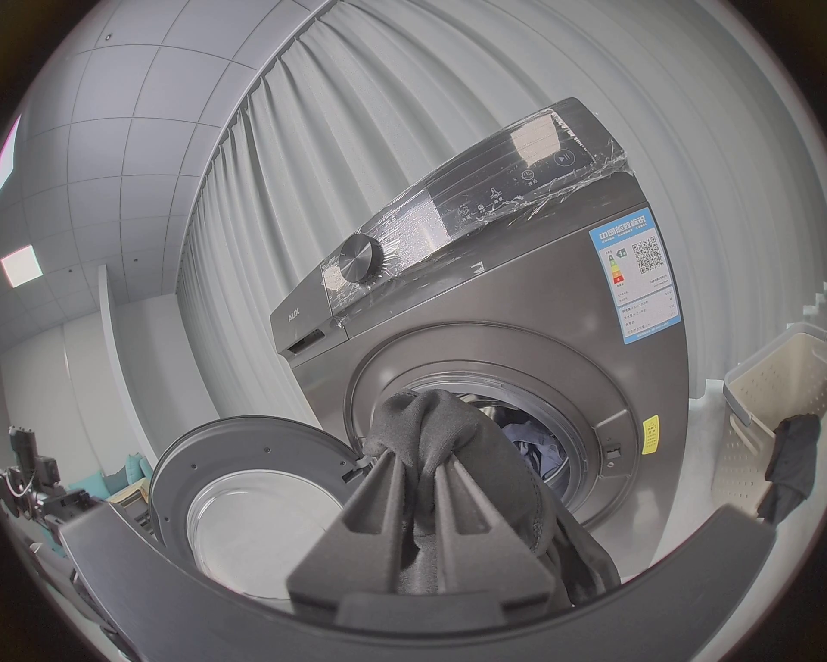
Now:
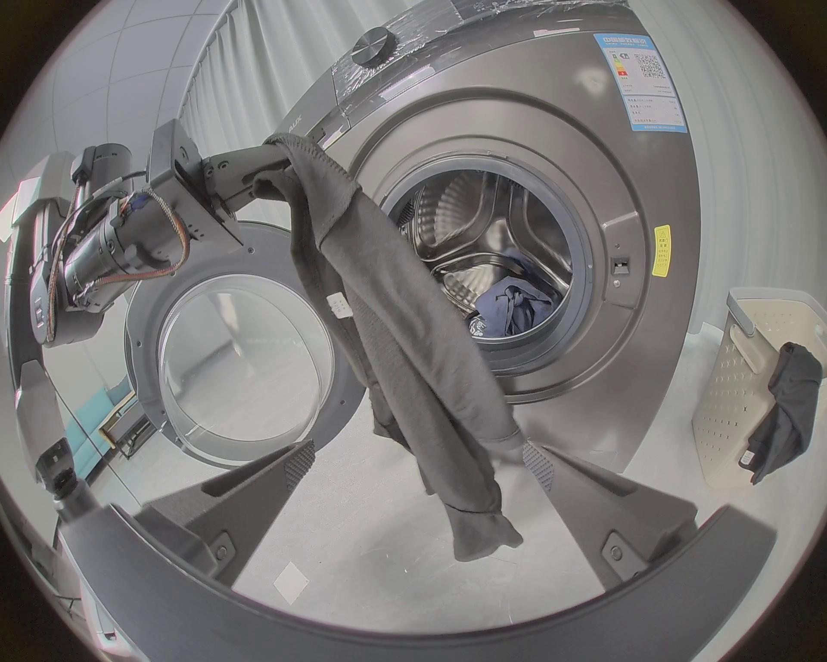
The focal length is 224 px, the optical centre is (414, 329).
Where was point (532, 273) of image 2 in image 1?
hidden
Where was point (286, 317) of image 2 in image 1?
[304, 505]
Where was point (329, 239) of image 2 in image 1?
moved
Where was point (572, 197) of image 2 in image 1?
[563, 409]
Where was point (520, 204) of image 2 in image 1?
hidden
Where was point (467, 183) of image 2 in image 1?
hidden
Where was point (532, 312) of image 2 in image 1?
[538, 455]
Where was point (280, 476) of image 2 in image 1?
on the gripper
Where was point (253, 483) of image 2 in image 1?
on the gripper
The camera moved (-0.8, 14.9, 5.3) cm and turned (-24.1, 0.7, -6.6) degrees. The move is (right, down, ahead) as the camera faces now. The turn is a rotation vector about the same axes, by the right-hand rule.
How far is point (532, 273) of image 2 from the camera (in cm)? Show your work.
In image 1: hidden, so can't triangulate
Depth ≈ 50.7 cm
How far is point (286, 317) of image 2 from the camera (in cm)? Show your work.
In image 1: (304, 505)
Lens distortion: too large to triangulate
Depth ≈ 33.1 cm
